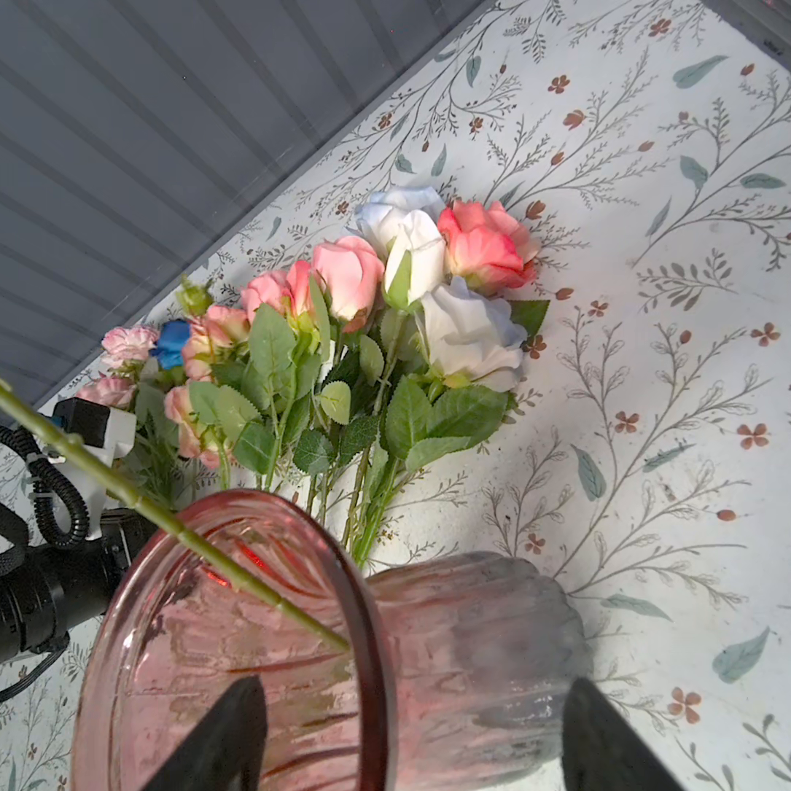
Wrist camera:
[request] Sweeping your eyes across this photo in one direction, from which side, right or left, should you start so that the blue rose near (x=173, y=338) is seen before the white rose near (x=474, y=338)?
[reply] Left
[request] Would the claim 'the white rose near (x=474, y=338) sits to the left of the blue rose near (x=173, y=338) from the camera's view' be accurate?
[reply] No
